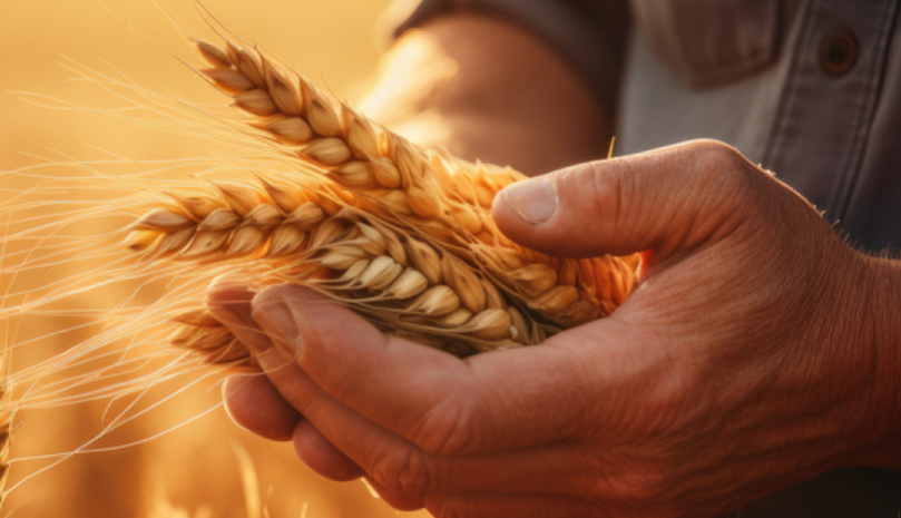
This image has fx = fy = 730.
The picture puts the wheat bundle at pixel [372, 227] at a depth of nineteen centimetres.
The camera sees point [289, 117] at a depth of seventeen centimetres.
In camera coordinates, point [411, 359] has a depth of eighteen centimetres.
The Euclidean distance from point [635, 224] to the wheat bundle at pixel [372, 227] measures seven centimetres.
